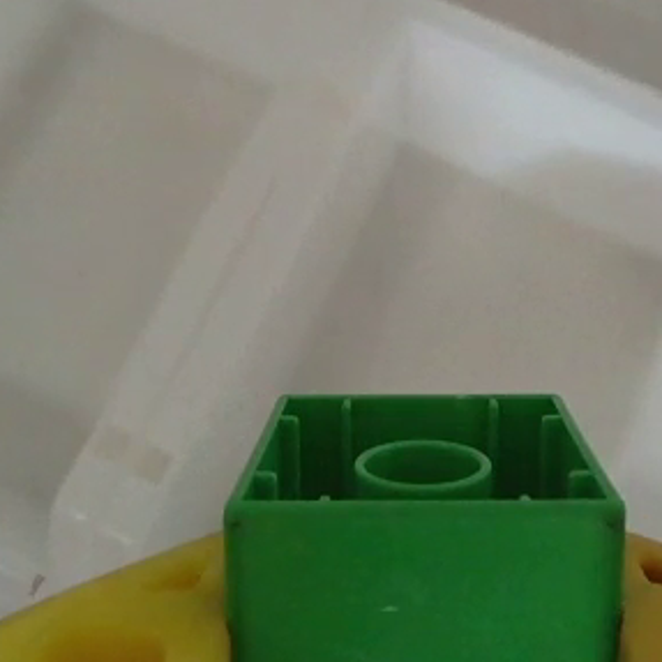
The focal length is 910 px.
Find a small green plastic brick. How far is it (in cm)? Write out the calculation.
Location: (425, 543)
Endpoints: (229, 596), (621, 596)
Size in the image = 621 - 229 = 392 px
True size: about 2.8 cm
Depth = focal length * true size / size in the image = 910 * 2.8 / 392 = 6.5 cm
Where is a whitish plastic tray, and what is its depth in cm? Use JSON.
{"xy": [70, 167], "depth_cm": 28.4}
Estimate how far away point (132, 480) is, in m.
0.19
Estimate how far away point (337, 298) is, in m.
0.27
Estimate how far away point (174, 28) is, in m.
0.28
